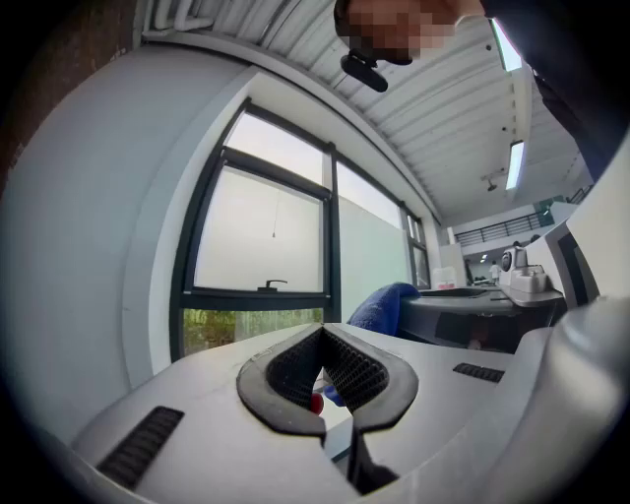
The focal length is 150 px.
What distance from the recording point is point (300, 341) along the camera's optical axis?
81mm

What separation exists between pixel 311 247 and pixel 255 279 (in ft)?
1.461

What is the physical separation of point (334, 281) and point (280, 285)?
372 millimetres

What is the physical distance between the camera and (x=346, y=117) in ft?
3.892

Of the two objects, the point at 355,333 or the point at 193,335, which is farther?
the point at 193,335

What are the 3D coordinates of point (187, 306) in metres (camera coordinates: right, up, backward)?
(-0.609, -0.266, -0.532)

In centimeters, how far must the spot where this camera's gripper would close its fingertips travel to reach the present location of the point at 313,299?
87.6

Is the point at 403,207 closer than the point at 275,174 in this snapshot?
No

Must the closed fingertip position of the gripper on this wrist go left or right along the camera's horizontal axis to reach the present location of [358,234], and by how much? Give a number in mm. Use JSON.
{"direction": "right", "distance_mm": 375}

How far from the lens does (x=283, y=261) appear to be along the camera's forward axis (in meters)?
0.915

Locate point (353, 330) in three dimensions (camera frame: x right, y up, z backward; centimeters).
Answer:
(2.4, -5.6, -9.4)

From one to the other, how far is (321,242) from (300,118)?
3.957ft

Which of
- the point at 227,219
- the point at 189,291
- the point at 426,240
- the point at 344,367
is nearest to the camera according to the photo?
the point at 344,367

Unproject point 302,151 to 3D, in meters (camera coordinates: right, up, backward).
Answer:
(-0.146, 0.885, -1.194)

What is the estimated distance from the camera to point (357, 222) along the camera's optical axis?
142.1cm

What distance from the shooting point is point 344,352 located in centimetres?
7.9

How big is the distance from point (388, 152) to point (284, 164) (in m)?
1.304

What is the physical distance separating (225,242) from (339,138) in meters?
1.471

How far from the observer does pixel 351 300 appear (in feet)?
3.878

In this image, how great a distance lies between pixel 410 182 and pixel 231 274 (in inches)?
98.43

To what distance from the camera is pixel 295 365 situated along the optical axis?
0.241 ft

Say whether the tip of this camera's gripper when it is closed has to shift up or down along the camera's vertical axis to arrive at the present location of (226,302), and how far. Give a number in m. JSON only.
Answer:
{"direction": "down", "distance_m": 0.212}

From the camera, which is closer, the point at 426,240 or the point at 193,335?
the point at 193,335

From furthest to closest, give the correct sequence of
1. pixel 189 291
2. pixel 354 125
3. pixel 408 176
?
pixel 408 176
pixel 354 125
pixel 189 291

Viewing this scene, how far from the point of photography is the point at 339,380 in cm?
8.2

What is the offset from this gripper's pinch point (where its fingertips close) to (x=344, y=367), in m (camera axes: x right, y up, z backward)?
(0.008, -0.021, 0.032)

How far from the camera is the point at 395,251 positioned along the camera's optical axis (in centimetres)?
182.0
